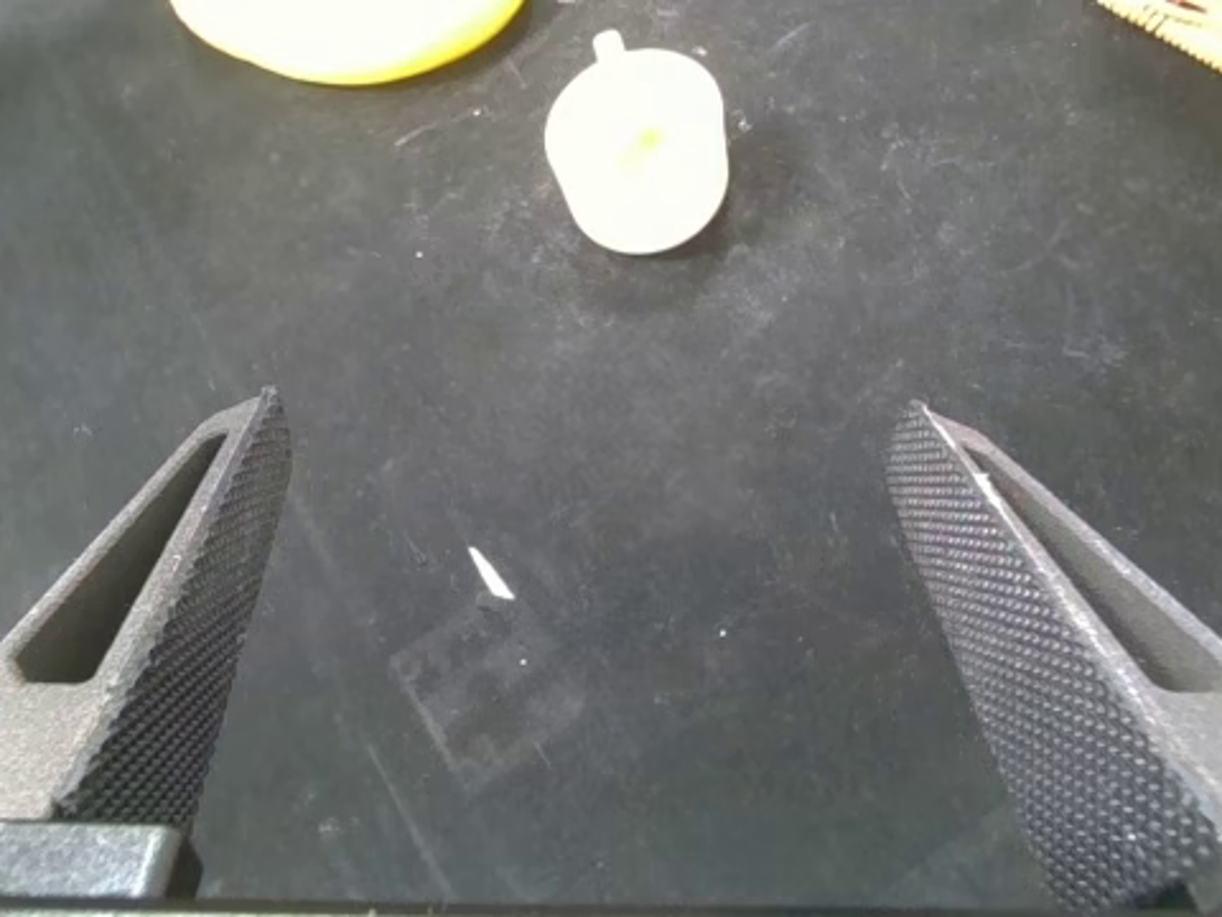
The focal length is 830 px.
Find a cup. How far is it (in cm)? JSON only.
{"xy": [640, 161], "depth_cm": 25.9}
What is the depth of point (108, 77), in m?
0.403
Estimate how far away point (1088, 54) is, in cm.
25.8
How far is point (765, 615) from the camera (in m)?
0.237
